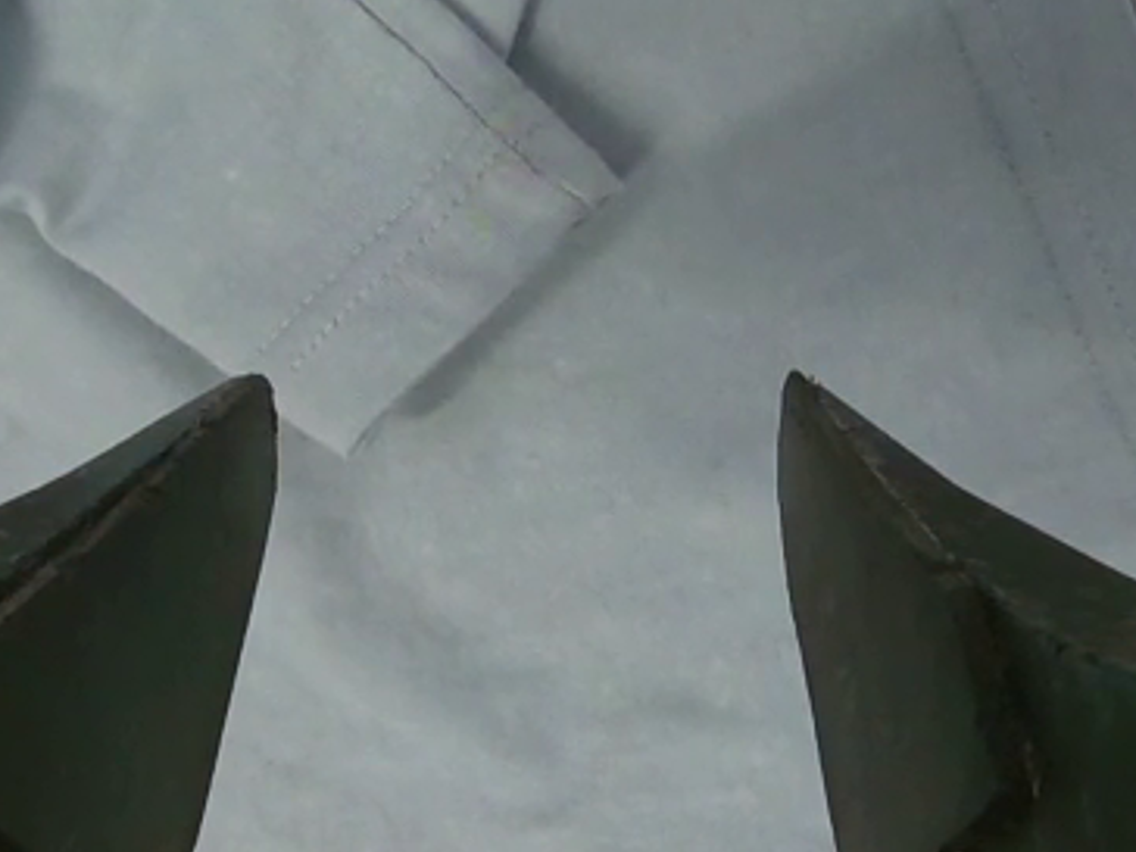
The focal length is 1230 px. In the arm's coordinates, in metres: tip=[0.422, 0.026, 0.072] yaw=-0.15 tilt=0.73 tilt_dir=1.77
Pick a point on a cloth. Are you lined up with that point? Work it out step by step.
Cloth: at (63, 138)
Where the gripper would land if lowered vertically: (641, 304)
Offset right in the picture ≈ -0.111 m
Offset up in the picture ≈ 0.025 m
Picture right, in the arm's axes = (cos(yaw), sin(yaw)) = (cos(-0.15), sin(-0.15)) = (0.989, -0.149)
Picture up, in the arm's axes = (-sin(yaw), cos(yaw)) = (0.149, 0.989)
Move = offset right × picture right + offset up × picture up = -0.111 × (0.989, -0.149) + 0.025 × (0.149, 0.989) = (-0.106, 0.041) m
Target = tip + move = (0.422, 0.026) + (-0.106, 0.041) = (0.316, 0.067) m
Distance to move = √((-0.106)² + 0.041²) = 0.114 m
Lined up (within 0.02 m)? 0.114 ≥ 0.02, so no
